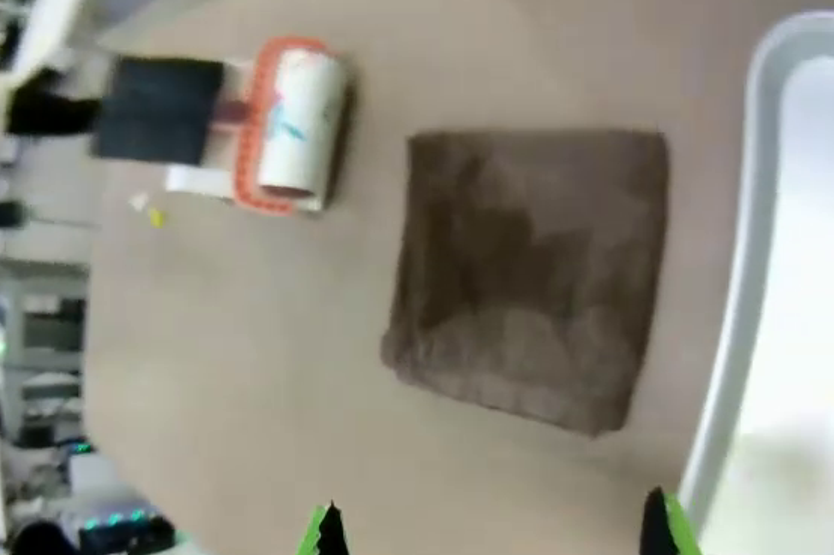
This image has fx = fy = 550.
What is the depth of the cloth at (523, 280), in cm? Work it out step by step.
Real size ≈ 15.9 cm
Opposite edges: (506, 410), (544, 134)
Apparent size = √((544 - 506)² + (410 - 134)²) = 279 px
Distance = focal length · real size / apparent size = 550 · 15.9 / 279 = 31.3 cm
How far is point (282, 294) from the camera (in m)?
0.432
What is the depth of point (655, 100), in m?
0.247
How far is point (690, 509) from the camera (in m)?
0.220
